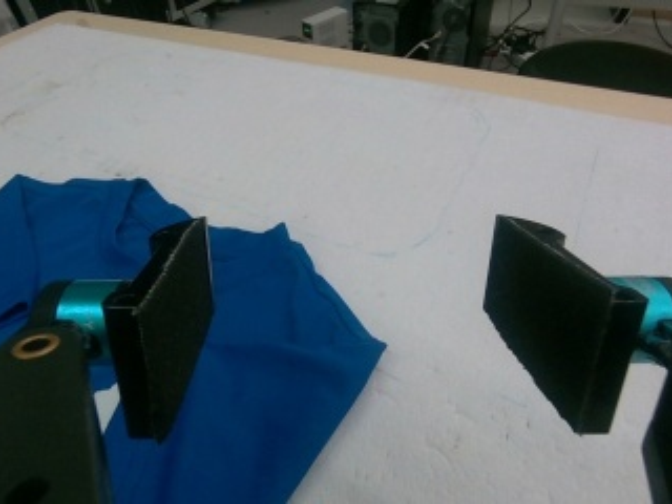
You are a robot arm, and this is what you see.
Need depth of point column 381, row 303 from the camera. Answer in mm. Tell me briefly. 237 mm.
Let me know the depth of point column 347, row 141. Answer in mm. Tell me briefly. About 341 mm from the camera.
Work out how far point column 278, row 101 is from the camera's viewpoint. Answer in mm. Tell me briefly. 391 mm or so.
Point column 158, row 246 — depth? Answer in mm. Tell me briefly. Close to 88 mm.
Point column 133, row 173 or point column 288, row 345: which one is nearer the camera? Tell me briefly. Should be point column 288, row 345.
